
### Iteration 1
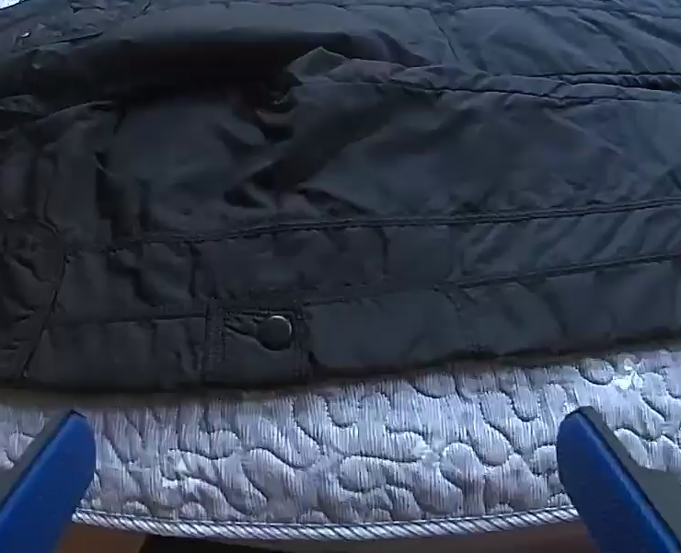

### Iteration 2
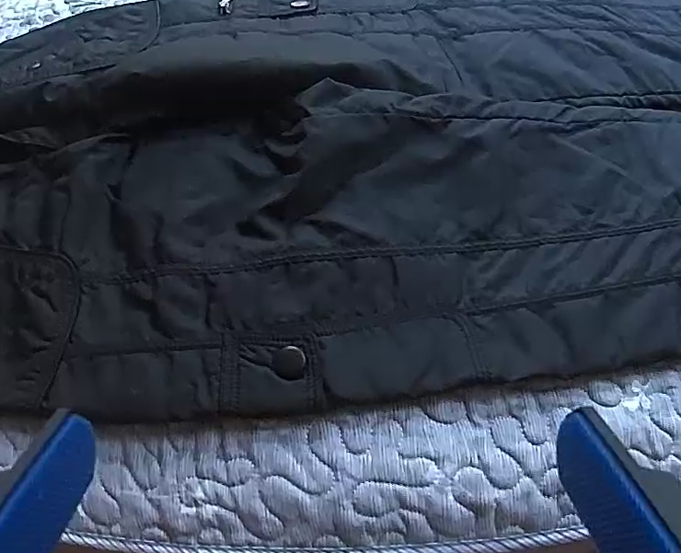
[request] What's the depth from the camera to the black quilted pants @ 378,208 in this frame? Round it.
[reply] approx. 36 cm
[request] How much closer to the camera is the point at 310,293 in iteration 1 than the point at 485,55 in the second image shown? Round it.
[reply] 12 cm
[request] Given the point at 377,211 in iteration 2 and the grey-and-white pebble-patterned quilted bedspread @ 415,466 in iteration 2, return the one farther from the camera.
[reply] the point at 377,211 in iteration 2
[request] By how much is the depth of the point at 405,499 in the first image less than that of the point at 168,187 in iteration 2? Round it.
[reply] 10 cm
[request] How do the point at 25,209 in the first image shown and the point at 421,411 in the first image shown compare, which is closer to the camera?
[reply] the point at 421,411 in the first image shown
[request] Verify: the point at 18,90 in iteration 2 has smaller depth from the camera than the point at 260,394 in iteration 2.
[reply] no
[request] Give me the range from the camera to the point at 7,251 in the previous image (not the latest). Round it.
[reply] approx. 33 cm
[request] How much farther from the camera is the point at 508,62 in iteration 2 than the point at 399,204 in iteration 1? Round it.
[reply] 9 cm
